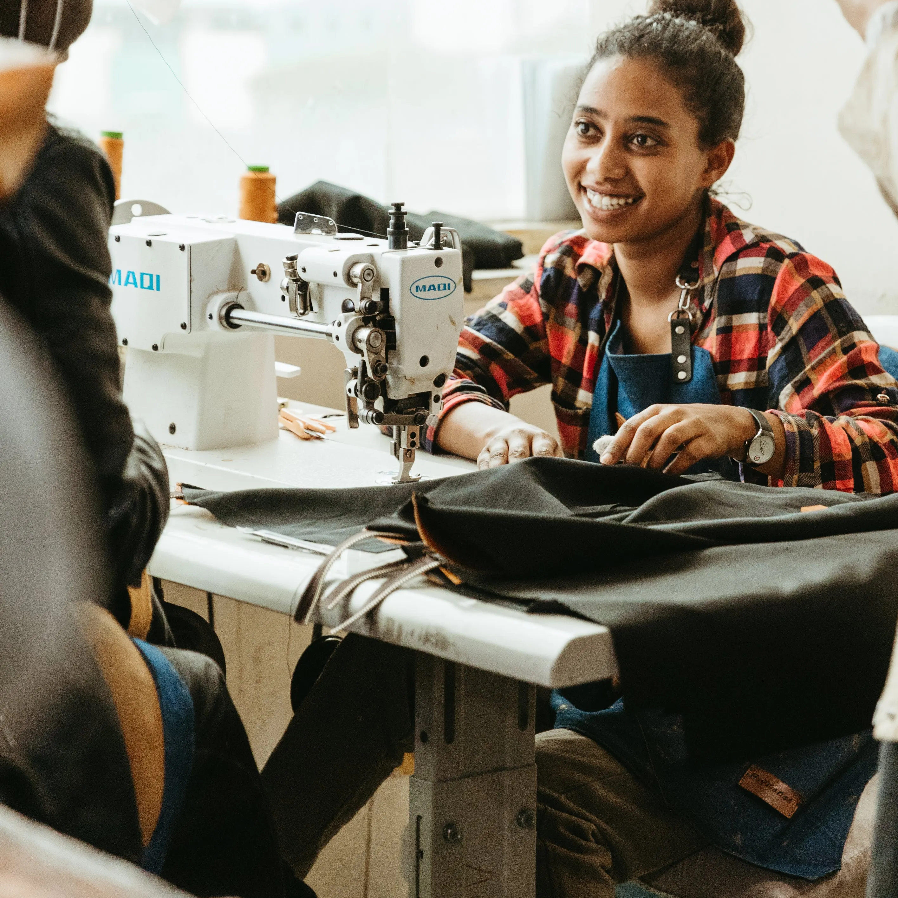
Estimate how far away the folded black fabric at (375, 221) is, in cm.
568.5
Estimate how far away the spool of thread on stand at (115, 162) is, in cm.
526.6
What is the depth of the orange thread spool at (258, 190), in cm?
534.5
